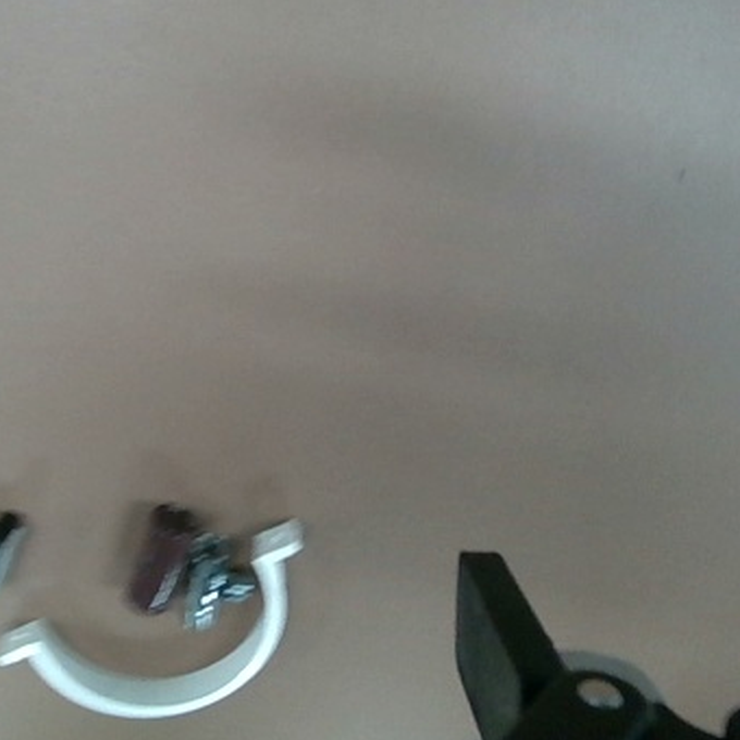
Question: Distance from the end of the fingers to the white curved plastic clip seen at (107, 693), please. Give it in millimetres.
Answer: 432 mm

